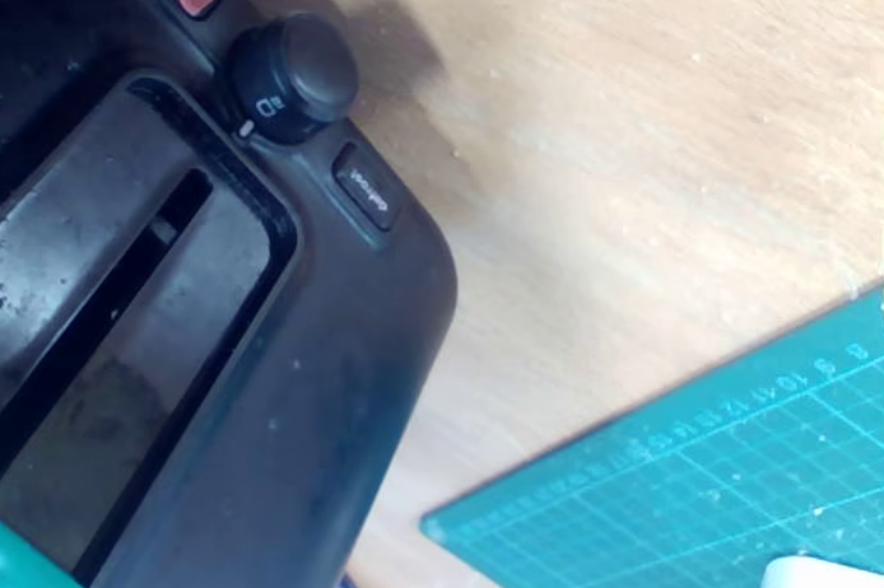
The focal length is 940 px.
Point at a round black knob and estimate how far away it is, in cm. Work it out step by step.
Position in the image: (294, 79)
Endpoints: (241, 104), (349, 50)
Size in pixels = √((349 − 241)² + (104 − 50)²) = 121 px
Physical size ≈ 3.8 cm
Depth = focal length × physical size / size in pixels = 940 × 3.8 / 121 = 29.5 cm
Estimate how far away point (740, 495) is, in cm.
42.2
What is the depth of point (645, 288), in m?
0.365
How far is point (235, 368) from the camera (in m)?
0.255
